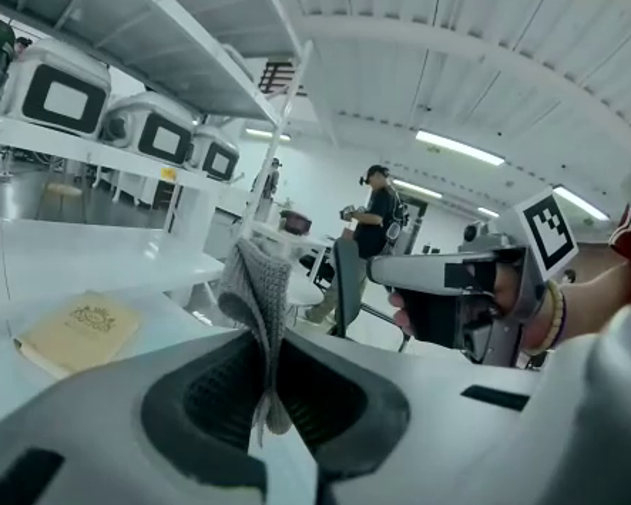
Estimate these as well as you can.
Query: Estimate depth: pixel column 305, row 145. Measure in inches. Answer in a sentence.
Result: That's 182.9 inches.
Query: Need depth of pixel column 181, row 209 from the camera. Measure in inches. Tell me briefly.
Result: Roughly 49.1 inches from the viewpoint.
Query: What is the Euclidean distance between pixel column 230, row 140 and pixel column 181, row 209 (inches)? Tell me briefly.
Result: Roughly 26.2 inches.
